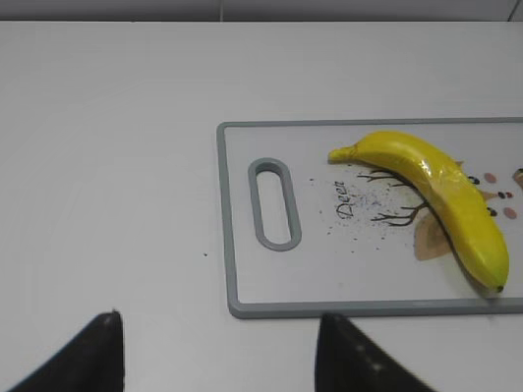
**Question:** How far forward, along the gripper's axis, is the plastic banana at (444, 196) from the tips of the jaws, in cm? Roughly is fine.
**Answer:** Roughly 29 cm.

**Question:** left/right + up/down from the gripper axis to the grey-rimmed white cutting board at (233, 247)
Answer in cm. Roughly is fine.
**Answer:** Right by 1 cm, then down by 9 cm.

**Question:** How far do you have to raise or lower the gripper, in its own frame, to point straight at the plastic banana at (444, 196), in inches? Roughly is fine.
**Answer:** Down by 2 in.

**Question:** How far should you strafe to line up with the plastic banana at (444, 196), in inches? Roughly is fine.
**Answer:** Right by 8 in.

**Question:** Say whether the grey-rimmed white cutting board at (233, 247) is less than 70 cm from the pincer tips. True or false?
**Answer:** True.

